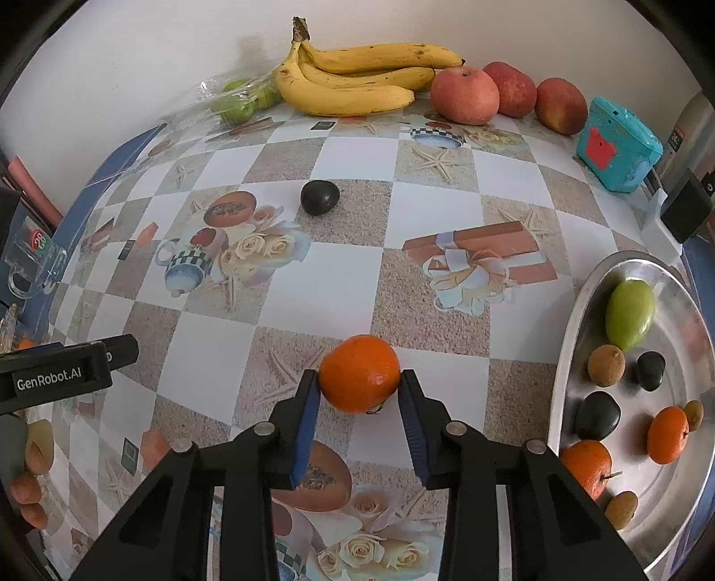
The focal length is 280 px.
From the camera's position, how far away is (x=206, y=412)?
0.444 ft

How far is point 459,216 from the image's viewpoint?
170mm

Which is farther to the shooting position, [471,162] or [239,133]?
[239,133]

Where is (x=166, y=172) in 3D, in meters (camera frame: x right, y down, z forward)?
(-0.231, -0.165, 0.246)

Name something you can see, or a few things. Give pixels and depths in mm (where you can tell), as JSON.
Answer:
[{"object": "silver tray", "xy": [577, 322], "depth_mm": 101}, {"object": "teal box", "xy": [617, 143]}, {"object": "dark plum", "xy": [320, 198], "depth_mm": 170}, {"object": "green fruit", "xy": [629, 313]}, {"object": "orange tangerine", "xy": [360, 373], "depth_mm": 104}]

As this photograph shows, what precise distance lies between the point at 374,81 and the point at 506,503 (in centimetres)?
37.7

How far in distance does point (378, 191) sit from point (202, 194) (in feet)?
0.548

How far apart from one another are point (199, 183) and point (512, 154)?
1.003 feet

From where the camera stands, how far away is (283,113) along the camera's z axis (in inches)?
10.55

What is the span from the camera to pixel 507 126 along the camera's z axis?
22.1 centimetres

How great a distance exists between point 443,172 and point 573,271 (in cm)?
12.2

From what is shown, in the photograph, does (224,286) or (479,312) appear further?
(224,286)

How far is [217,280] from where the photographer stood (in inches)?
6.78

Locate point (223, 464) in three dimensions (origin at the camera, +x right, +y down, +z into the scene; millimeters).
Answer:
(-39, 47, 65)

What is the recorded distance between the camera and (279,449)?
0.072 metres

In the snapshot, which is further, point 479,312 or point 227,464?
point 479,312

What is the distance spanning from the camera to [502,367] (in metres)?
0.129

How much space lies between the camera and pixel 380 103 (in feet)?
0.712
